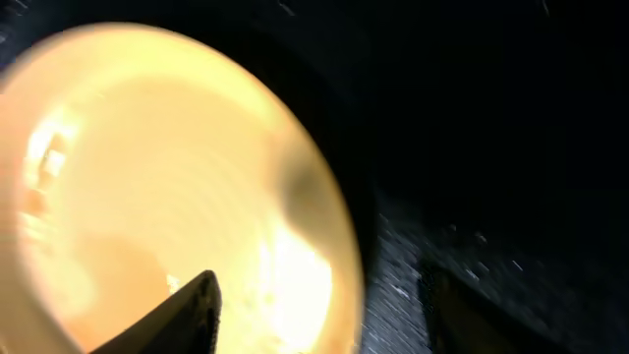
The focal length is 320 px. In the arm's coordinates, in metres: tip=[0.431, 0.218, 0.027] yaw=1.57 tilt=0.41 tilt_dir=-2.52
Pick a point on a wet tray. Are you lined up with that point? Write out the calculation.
Wet tray: pixel (393, 257)
Spot straight below the gripper: (330, 258)
Offset right in the picture ≈ 0.024 m
Offset up in the picture ≈ 0.002 m
Picture right, in the arm's axes = (cos(yaw), sin(yaw)) = (cos(1.57), sin(1.57)) = (0.001, 1.000)
Picture up, in the arm's axes = (-sin(yaw), cos(yaw)) = (-1.000, 0.001)
Move = offset right × picture right + offset up × picture up = 0.024 × (0.001, 1.000) + 0.002 × (-1.000, 0.001) = (-0.002, 0.024) m
Goal = tip + move = (0.431, 0.218) + (-0.002, 0.024) = (0.429, 0.242) m
Distance to move = √((-0.002)² + 0.024²) = 0.024 m
Lined up (within 0.02 m)? 0.024 ≥ 0.02, so no
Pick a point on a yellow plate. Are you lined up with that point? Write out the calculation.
Yellow plate: pixel (168, 177)
Spot straight below the gripper: (330, 258)
Offset right in the picture ≈ -0.071 m
Offset up in the picture ≈ 0.029 m
Picture right, in the arm's axes = (cos(yaw), sin(yaw)) = (cos(1.57), sin(1.57)) = (0.001, 1.000)
Picture up, in the arm's axes = (-sin(yaw), cos(yaw)) = (-1.000, 0.001)
Move = offset right × picture right + offset up × picture up = -0.071 × (0.001, 1.000) + 0.029 × (-1.000, 0.001) = (-0.029, -0.071) m
Goal = tip + move = (0.431, 0.218) + (-0.029, -0.071) = (0.402, 0.147) m
Distance to move = √((-0.029)² + (-0.071)²) = 0.077 m
Lined up (within 0.02 m)? 0.077 ≥ 0.02, so no
